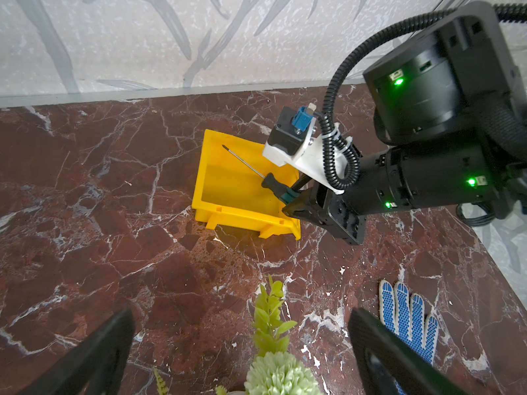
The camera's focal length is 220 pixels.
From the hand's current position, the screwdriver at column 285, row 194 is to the right.
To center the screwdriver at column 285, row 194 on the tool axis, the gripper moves 0.064 m right and 0.054 m down.
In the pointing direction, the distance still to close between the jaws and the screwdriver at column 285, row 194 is 0.223 m.
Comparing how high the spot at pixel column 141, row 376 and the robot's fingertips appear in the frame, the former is lower.
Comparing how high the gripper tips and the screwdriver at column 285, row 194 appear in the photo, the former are lower.
